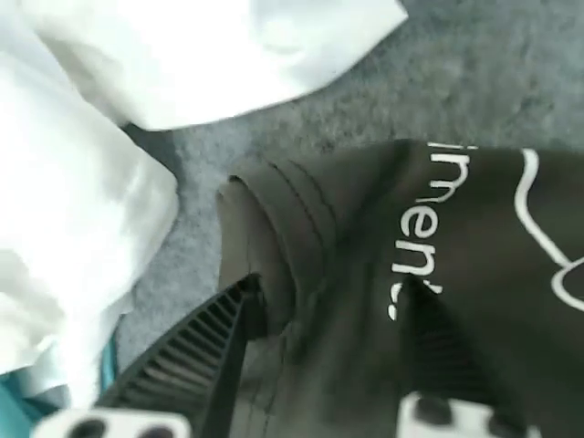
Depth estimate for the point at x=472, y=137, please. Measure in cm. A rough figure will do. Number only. 15
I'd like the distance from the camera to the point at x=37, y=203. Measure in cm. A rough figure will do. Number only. 12
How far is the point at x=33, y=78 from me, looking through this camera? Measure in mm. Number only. 110
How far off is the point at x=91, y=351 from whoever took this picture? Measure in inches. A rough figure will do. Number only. 6
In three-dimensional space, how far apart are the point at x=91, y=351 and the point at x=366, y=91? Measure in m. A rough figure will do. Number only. 0.14
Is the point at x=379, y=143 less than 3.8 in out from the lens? No.
